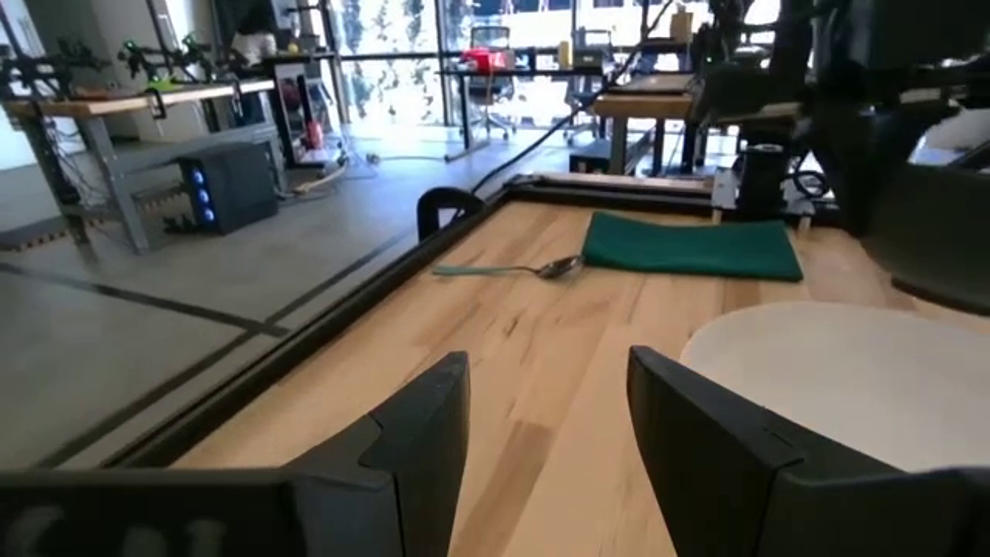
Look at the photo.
| tool tip to the spoon seen at (559, 268) | 44.5 cm |
